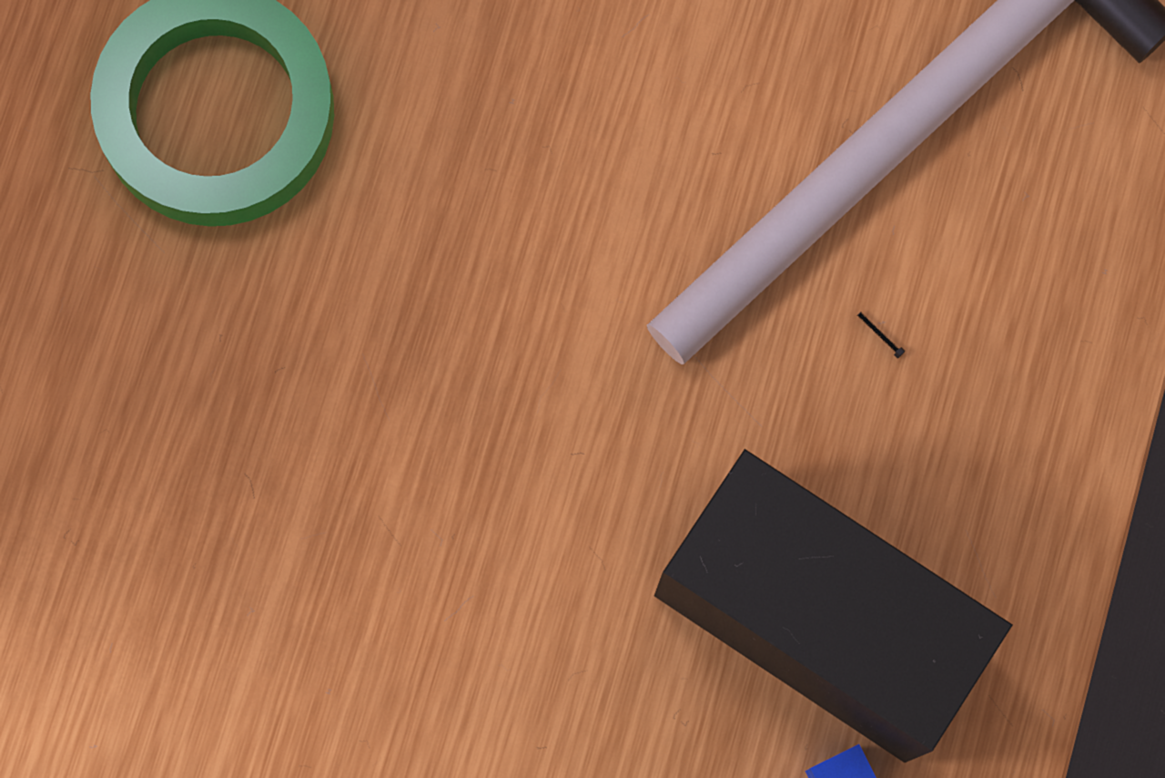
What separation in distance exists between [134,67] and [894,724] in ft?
1.515

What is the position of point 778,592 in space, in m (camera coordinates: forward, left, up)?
(1.134, -0.083, -0.086)

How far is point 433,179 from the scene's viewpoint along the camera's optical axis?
1.259 metres

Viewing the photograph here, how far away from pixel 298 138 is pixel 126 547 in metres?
0.204

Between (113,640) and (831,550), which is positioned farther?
(113,640)

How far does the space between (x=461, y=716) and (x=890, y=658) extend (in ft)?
0.672

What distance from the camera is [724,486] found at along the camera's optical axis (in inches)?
44.96

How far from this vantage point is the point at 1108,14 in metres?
1.258

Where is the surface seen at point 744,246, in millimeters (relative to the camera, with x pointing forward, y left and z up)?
(1231, -75, 66)

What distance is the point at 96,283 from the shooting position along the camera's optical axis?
4.088ft

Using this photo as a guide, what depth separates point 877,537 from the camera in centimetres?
113.9

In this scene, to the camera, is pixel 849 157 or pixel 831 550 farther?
pixel 849 157

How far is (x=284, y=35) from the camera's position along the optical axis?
1.246m

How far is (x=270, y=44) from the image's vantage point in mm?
1247

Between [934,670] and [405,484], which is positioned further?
[405,484]

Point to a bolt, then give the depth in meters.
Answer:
(882, 336), 1.244 meters

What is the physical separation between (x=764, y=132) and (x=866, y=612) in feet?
0.840

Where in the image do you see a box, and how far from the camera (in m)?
(831, 609), 1.133 m

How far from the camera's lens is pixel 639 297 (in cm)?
124.9
